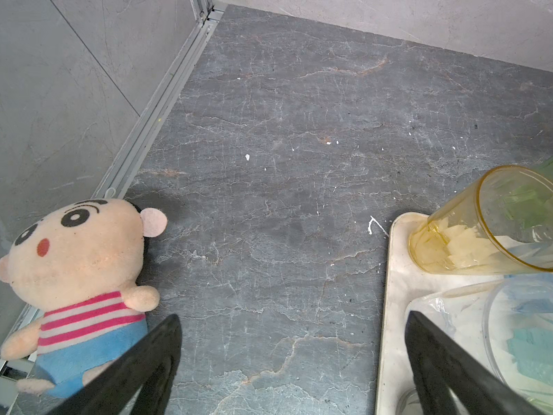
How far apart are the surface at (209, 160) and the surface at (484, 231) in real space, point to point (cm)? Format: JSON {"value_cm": 33.1}
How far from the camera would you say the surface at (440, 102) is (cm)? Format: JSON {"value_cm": 37.8}
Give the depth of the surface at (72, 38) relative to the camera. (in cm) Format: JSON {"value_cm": 30.9}
